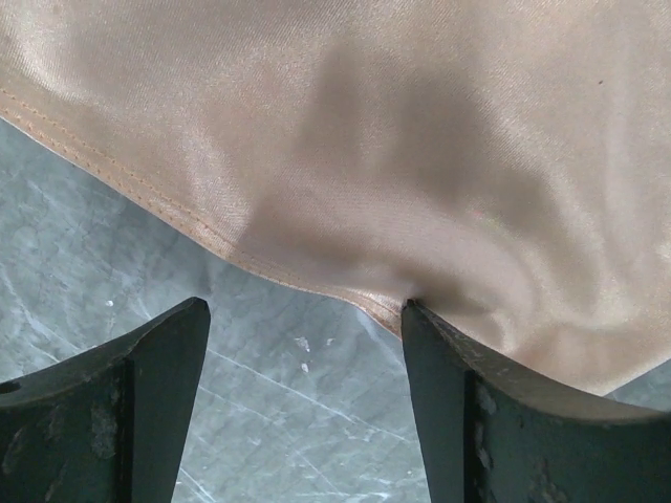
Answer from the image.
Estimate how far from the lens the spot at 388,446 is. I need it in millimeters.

approx. 197 mm

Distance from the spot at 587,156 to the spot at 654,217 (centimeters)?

approx. 3.0 cm

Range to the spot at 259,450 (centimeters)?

approx. 20.6 cm

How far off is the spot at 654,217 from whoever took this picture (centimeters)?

approx. 13.0 cm

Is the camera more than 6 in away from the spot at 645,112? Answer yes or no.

no

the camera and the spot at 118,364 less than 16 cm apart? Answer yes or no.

yes

